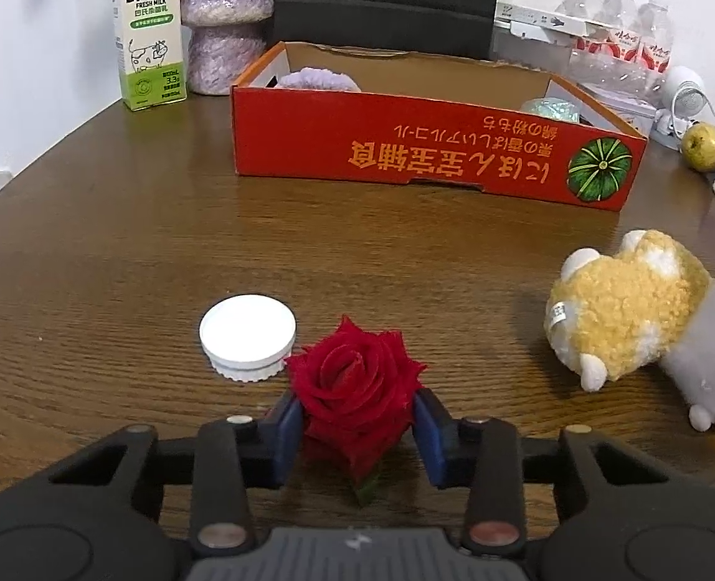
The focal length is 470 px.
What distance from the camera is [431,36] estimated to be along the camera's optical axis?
0.466m

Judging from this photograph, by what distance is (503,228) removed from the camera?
0.991ft

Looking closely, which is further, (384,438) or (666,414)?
(666,414)

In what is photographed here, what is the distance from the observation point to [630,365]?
0.172 m

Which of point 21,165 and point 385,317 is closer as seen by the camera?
point 385,317

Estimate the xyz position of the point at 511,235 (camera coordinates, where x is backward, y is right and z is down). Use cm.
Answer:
(-29.7, 10.3, -3.6)

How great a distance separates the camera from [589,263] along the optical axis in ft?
0.597

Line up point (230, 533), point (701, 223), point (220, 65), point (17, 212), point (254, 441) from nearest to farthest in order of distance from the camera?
point (230, 533) < point (254, 441) < point (17, 212) < point (701, 223) < point (220, 65)

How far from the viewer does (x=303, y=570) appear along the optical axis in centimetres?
5.2

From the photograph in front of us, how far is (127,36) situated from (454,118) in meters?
0.378

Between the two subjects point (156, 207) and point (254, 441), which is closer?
point (254, 441)

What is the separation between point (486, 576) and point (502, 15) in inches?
22.74

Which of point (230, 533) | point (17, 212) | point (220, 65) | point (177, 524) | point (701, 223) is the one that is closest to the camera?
point (230, 533)

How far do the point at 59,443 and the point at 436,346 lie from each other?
0.560 feet

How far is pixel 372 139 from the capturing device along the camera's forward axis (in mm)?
314

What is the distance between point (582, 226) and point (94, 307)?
328 mm

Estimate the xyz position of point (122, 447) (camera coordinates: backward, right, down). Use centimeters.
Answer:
(-8.5, -5.0, 3.3)

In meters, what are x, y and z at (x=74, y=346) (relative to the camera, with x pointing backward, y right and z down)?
(-0.191, -0.135, 0.027)

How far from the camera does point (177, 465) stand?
0.091 m

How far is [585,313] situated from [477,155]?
182 mm

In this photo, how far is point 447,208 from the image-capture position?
0.317m

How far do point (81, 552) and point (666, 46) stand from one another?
29.91 inches

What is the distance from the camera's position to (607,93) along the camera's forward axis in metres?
0.489
